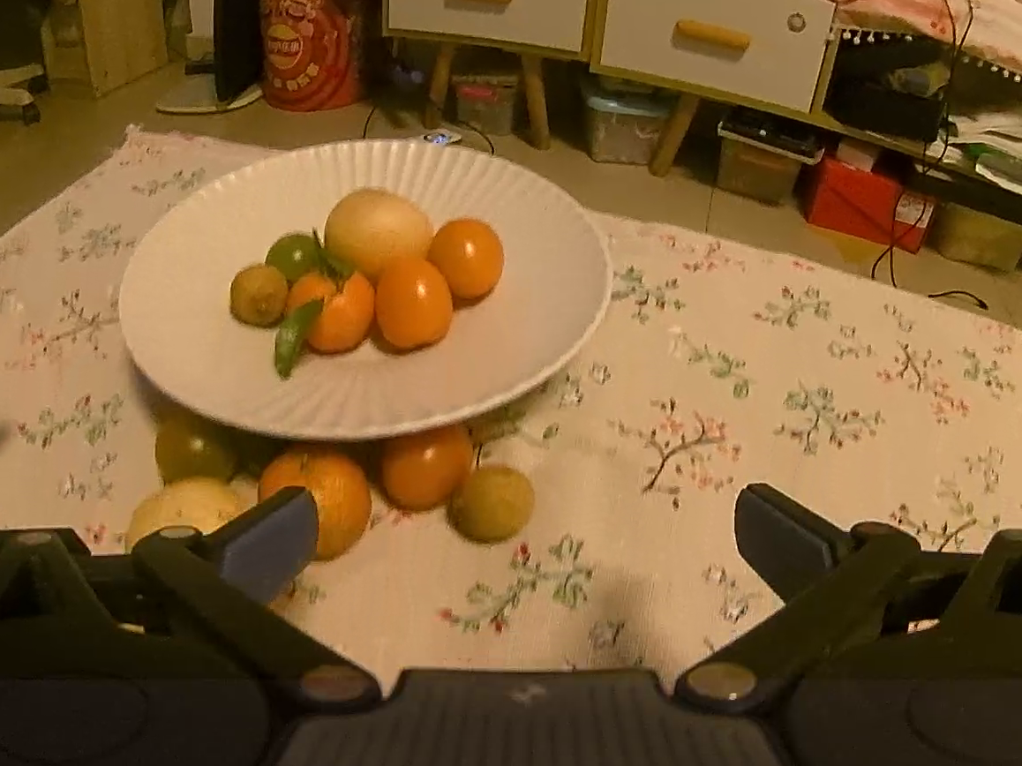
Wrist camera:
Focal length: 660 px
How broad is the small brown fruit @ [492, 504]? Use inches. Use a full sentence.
To fit around the small brown fruit @ [492, 504], the fingers should spread 1.0 inches.
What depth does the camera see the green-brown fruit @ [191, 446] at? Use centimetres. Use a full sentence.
The distance from the camera to the green-brown fruit @ [191, 446] is 21.2 centimetres.
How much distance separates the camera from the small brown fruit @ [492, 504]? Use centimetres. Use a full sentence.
The estimated depth of the small brown fruit @ [492, 504] from the camera is 20.9 centimetres.
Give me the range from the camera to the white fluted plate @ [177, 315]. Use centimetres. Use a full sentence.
In this image, the depth of the white fluted plate @ [177, 315] is roughly 25.0 centimetres.
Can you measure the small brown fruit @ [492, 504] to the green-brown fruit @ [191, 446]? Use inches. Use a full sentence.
A string stretched from the small brown fruit @ [492, 504] to the green-brown fruit @ [191, 446] would measure 4.3 inches.
